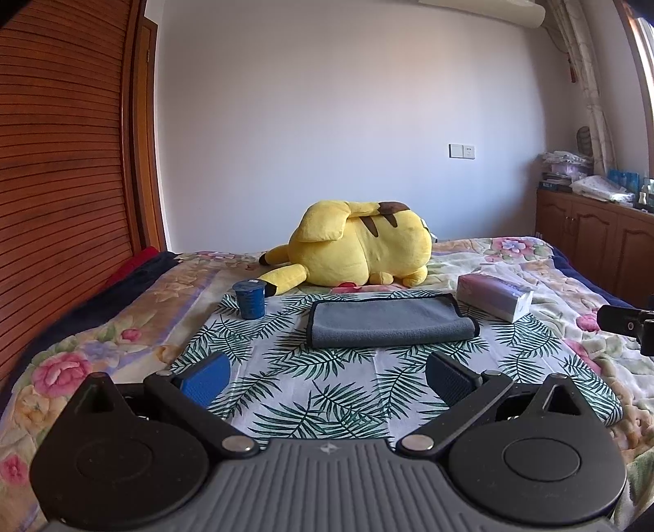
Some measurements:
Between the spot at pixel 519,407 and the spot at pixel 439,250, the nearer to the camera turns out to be the spot at pixel 519,407.
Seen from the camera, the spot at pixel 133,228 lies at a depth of 76.6cm.
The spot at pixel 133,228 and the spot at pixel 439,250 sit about 97.7cm from each other.
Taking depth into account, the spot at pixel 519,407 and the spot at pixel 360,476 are 6.6cm apart.
